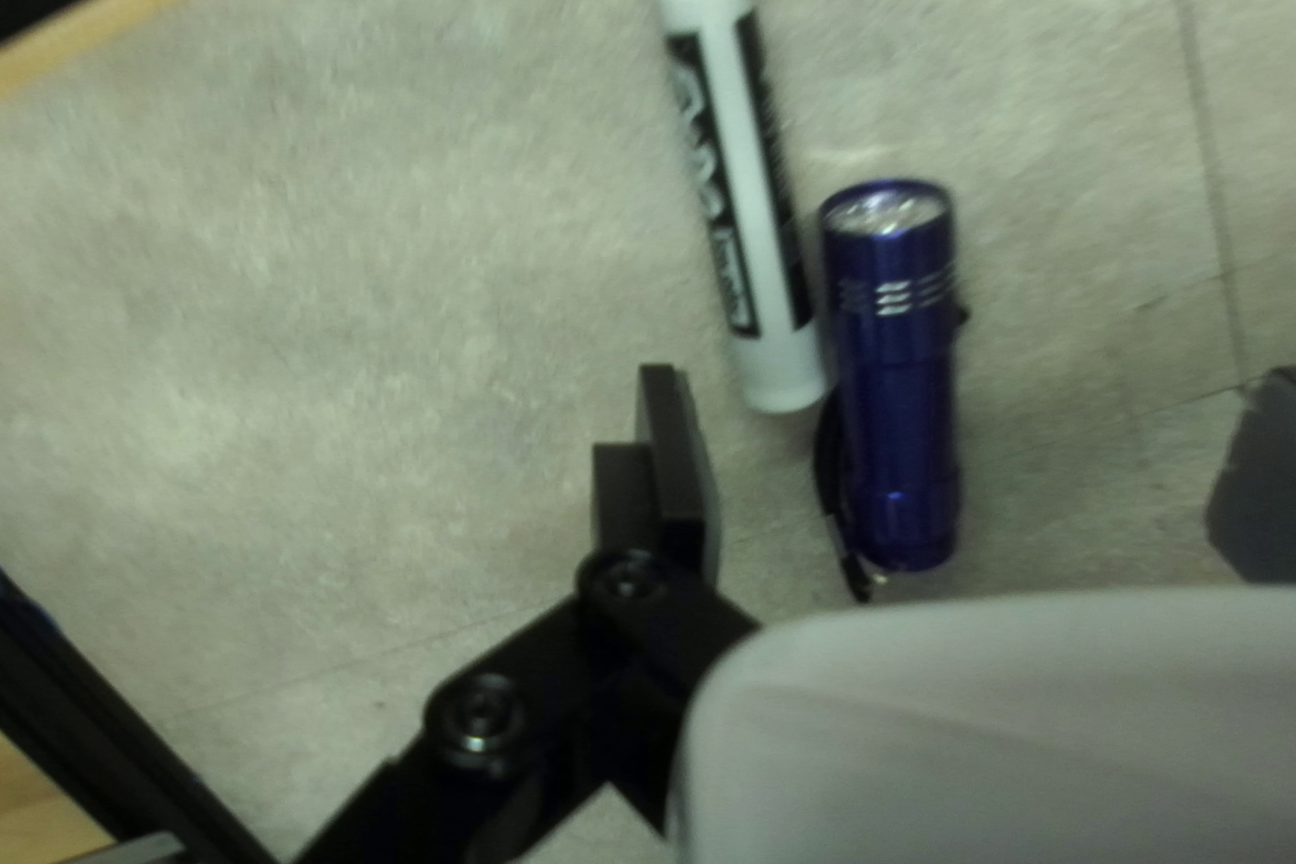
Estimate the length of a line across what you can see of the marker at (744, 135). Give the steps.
Physical span ≈ 1.6 cm
Opposite edges: (689, 148), (776, 129)
Span in pixels = √((776 - 689)² + (148 - 129)²) = 89 px
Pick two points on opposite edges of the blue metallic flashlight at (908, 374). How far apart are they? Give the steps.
Physical span ≈ 2.2 cm
Opposite edges: (840, 379), (952, 372)
Span in pixels = √((952 - 840)² + (379 - 372)²) = 112 px
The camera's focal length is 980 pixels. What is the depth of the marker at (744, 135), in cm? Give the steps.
Depth = focal length · physical span / span in pixels = 980 · 1.6 / 89 = 17.6 cm
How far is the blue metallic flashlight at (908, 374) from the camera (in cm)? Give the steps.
Depth = focal length · physical span / span in pixels = 980 · 2.2 / 112 = 19.2 cm
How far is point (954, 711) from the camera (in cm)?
7.2
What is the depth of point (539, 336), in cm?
22.2
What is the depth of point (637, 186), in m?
0.203
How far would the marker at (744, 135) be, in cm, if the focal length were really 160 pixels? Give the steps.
Depth = focal length · physical span / span in pixels = 160 · 1.6 / 89 = 2.9 cm
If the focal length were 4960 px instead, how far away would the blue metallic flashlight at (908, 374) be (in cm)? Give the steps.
Depth = focal length · physical span / span in pixels = 4960 · 2.2 / 112 = 97.4 cm
